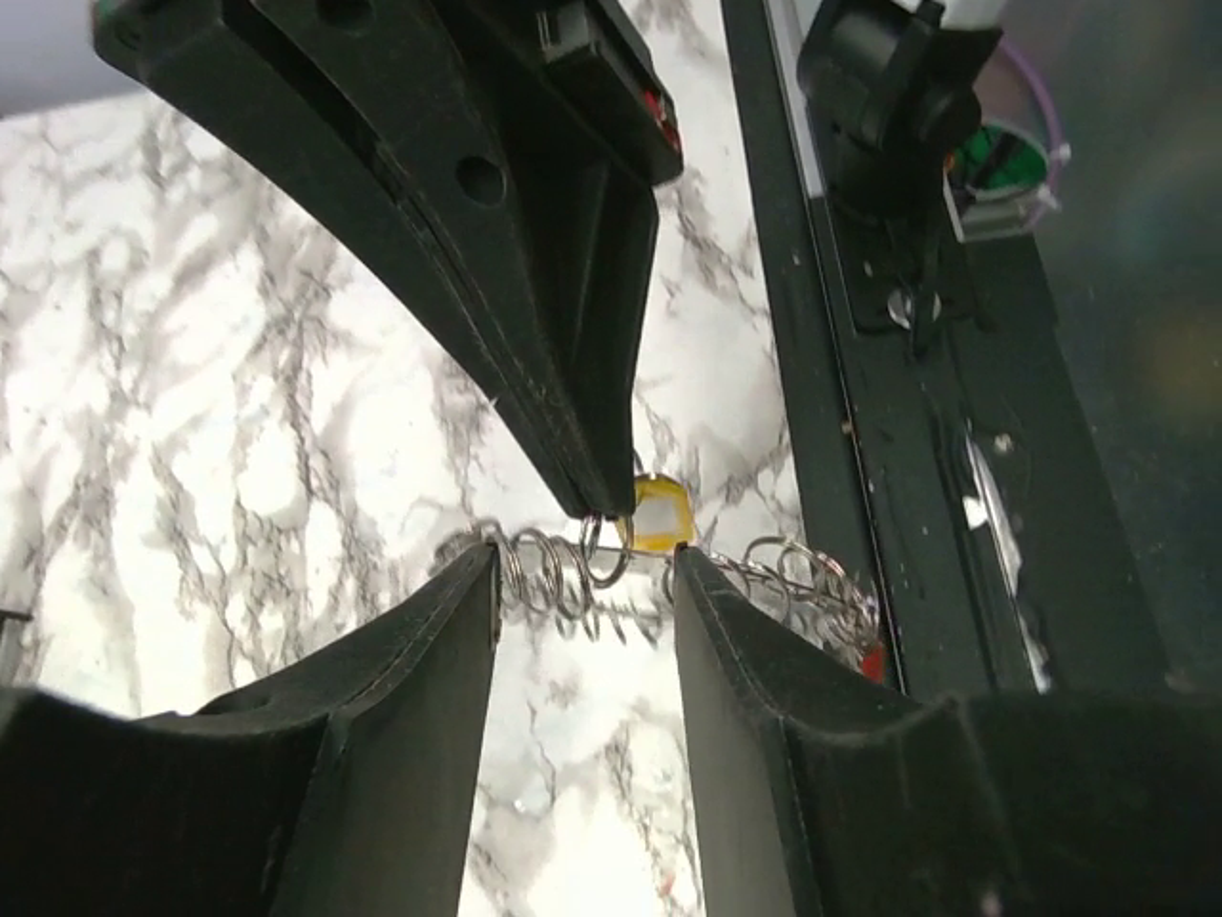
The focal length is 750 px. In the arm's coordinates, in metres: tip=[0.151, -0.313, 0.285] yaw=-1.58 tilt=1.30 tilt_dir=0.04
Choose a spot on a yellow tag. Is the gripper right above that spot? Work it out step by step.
Yellow tag: at (663, 524)
Where the gripper would land: (698, 709)
Error right in the image ≈ 0.011 m (measured in the arm's xy plane; from this camera angle, the point appears left of the landing spot)
Error up in the image ≈ 0.022 m
Image right, in the arm's axes = (cos(yaw), sin(yaw)) = (cos(-1.58), sin(-1.58)) = (-0.009, -1.000)
Image up, in the arm's axes = (-sin(yaw), cos(yaw)) = (1.000, -0.009)
Move = error right * image right + error up * image up = 0.011 * (-0.009, -1.000) + 0.022 * (1.000, -0.009) = (0.022, -0.011) m
Goal = tip + move = (0.151, -0.313) + (0.022, -0.011) = (0.173, -0.324) m
Length of the move = sqrt(0.022^2 + (-0.011)^2) = 0.025 m
Lined up (within 0.02 m)? 0.025 >= 0.02, so no
